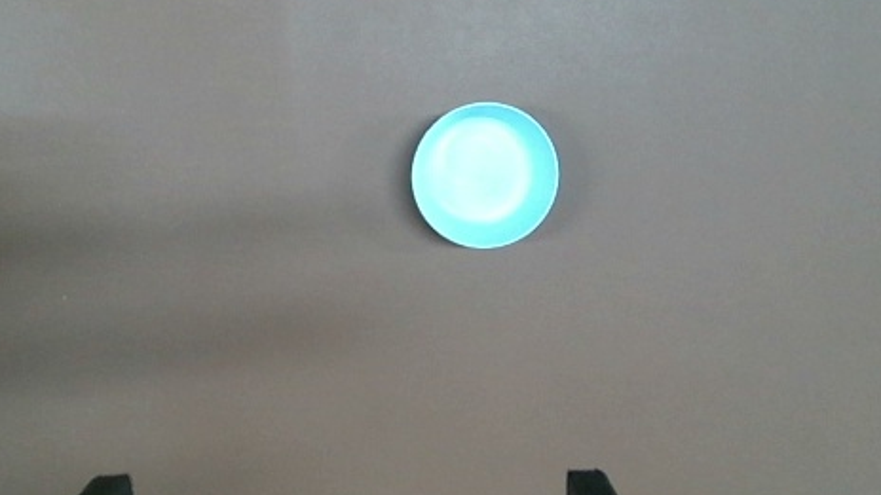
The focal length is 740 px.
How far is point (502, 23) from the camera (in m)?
0.62
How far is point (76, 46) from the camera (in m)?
0.62
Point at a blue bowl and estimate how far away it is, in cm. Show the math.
Location: (485, 165)
Endpoints: (412, 175), (557, 175)
Apparent span = 557 - 412 = 145 px
True span ≈ 12.0 cm
Depth = focal length * true span / apparent span = 740 * 12.0 / 145 = 61.2 cm
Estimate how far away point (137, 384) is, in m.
0.68
